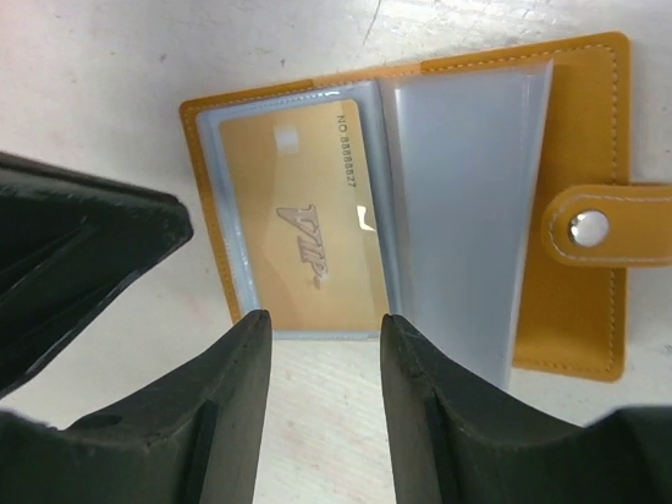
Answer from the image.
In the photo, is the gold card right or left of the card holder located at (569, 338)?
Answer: Left
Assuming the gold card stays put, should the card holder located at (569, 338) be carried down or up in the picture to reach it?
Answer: Up
